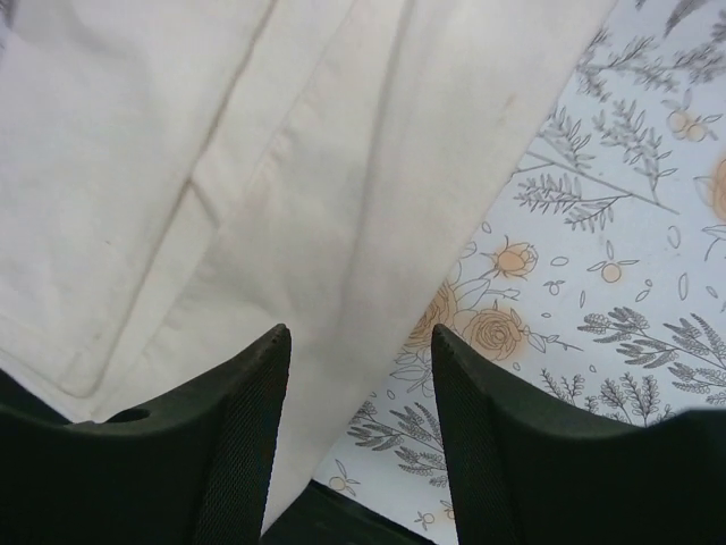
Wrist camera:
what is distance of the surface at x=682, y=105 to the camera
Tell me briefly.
Approximately 208 mm.
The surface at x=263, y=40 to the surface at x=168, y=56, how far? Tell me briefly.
51 mm or so.
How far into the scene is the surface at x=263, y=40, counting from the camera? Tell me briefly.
Looks like 221 mm.
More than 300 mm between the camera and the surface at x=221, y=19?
no
